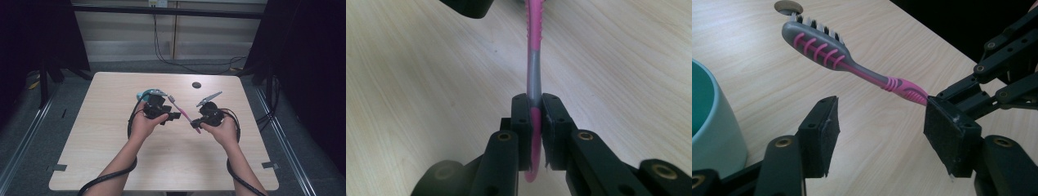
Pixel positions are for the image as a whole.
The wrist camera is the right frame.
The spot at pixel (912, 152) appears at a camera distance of 23.2 cm.
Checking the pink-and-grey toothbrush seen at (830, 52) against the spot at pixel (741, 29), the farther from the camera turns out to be the spot at pixel (741, 29).
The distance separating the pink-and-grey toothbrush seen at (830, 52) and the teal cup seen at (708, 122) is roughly 7.5 cm.
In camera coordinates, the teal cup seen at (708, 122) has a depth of 9.3 cm.
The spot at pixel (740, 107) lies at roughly 20.1 cm from the camera.
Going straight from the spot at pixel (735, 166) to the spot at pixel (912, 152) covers 19.1 cm.
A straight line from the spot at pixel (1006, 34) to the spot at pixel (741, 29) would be 33.0 cm long.
